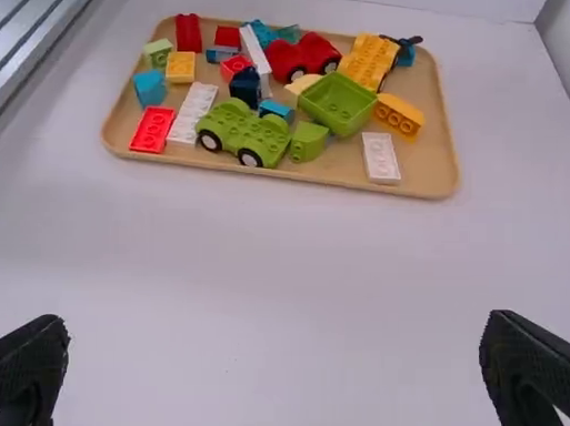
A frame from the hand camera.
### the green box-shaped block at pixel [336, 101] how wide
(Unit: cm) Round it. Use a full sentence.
Width-wise, the green box-shaped block at pixel [336, 101] comes in at 7 cm.

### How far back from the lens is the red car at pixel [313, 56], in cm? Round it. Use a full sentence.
Looking through the camera, the red car at pixel [313, 56] is about 54 cm away.

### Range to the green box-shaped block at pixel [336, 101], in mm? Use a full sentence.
The green box-shaped block at pixel [336, 101] lies at roughly 493 mm from the camera.

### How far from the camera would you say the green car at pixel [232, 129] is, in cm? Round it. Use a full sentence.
The range from the camera to the green car at pixel [232, 129] is 46 cm.

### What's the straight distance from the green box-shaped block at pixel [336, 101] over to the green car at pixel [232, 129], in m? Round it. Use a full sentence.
The straight-line distance between the green box-shaped block at pixel [336, 101] and the green car at pixel [232, 129] is 0.12 m.

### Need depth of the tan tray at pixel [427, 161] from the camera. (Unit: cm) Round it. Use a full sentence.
The distance between the lens and the tan tray at pixel [427, 161] is 48 cm.

